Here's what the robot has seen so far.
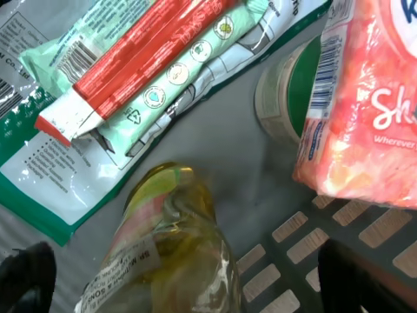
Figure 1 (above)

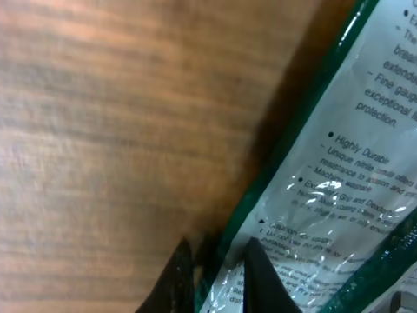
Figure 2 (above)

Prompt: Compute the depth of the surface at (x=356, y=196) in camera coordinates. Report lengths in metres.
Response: 0.088 metres

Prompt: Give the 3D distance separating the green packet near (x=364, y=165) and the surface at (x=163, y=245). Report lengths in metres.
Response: 0.071 metres

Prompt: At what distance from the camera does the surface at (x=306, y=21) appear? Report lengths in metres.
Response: 0.070 metres

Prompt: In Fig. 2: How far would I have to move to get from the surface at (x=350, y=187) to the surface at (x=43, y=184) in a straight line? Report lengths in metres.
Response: 0.092 metres

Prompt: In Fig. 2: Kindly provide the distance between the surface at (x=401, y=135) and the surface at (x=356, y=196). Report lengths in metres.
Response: 0.023 metres

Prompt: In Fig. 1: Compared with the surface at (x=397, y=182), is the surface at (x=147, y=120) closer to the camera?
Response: No

